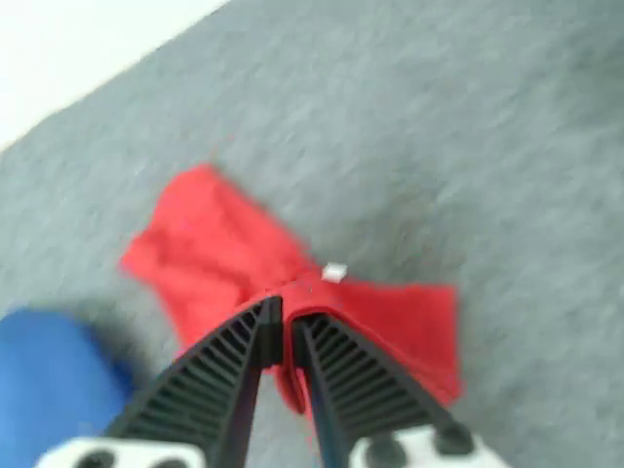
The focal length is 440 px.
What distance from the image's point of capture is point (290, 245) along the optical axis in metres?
0.330

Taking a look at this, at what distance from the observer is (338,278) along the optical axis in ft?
1.054

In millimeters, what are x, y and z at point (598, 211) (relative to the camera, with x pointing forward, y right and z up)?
(300, 196, 16)

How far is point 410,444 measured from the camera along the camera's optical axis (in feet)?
0.242

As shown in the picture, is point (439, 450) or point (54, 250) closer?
point (439, 450)

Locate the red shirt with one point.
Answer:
(215, 243)

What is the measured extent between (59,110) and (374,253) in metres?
0.349

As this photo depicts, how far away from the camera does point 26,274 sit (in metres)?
0.385

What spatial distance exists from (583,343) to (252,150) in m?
0.280

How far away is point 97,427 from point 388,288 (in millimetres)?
209

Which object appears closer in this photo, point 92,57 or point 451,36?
point 451,36

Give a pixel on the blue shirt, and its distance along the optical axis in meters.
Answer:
(49,381), 0.285 meters

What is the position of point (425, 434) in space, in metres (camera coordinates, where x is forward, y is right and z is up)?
(0.076, 0.020, -0.034)

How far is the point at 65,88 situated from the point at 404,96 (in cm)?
34.0

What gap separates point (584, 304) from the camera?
0.284 m

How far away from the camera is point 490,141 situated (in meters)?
0.332

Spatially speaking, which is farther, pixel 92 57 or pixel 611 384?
pixel 92 57

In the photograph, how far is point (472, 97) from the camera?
348mm

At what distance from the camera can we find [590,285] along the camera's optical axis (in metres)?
0.287
